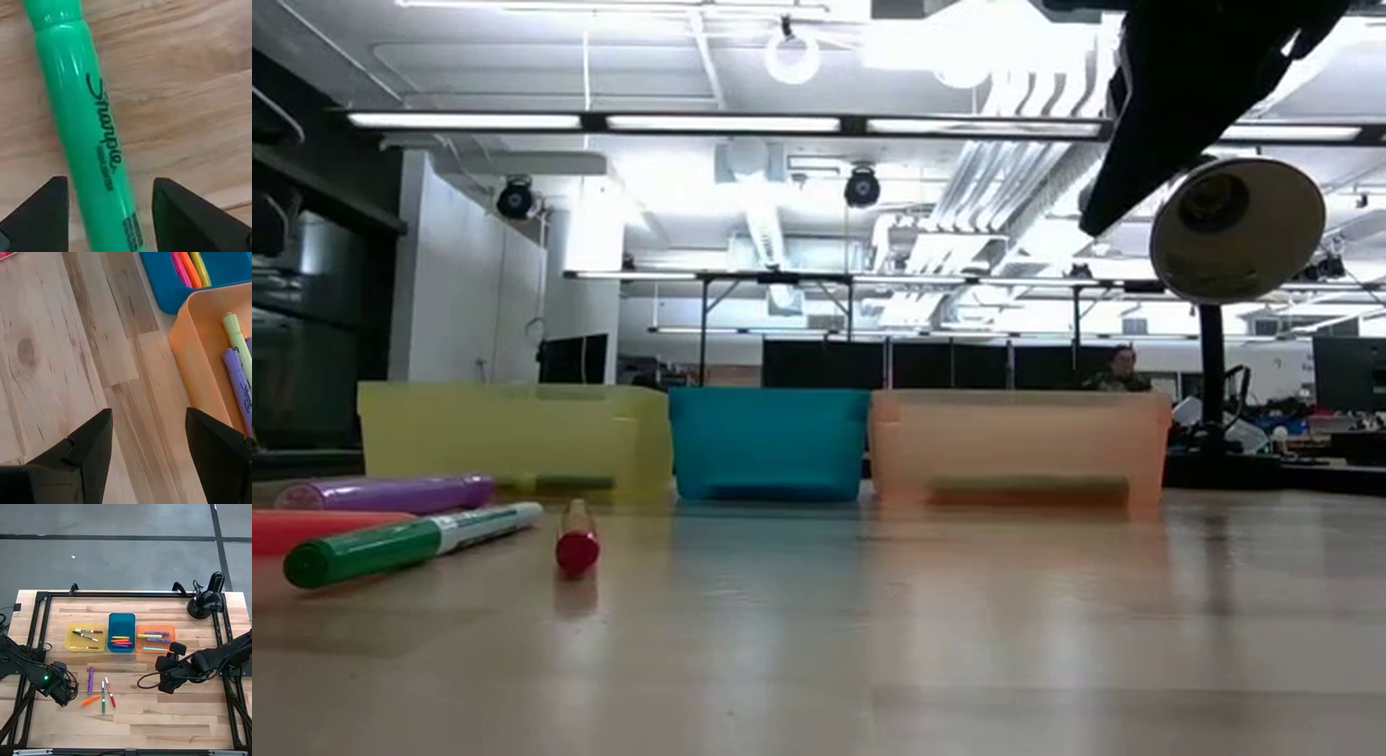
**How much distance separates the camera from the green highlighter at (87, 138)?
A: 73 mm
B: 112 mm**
B

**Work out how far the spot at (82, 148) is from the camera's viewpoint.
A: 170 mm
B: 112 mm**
B

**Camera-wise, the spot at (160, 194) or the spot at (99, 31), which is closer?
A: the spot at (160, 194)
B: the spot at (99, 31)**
A

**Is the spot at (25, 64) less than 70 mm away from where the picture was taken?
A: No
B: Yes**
A

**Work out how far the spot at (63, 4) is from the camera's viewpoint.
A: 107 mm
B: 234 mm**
A

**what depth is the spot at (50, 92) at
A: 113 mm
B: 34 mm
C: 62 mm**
A

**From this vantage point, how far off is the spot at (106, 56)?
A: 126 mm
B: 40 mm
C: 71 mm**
A

